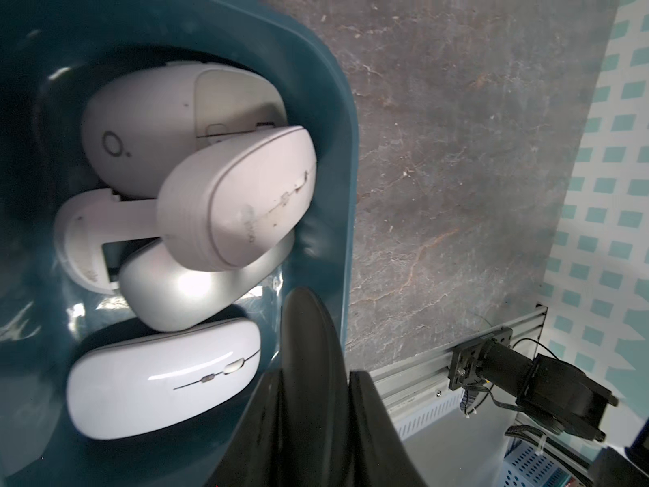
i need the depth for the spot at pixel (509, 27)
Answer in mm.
About 337 millimeters from the camera.
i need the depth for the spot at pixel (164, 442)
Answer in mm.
About 175 millimeters from the camera.
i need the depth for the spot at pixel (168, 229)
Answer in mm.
About 116 millimeters from the camera.
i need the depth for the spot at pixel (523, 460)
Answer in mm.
About 724 millimeters from the camera.
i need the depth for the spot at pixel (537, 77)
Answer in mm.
About 407 millimeters from the camera.
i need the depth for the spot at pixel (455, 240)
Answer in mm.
About 370 millimeters from the camera.
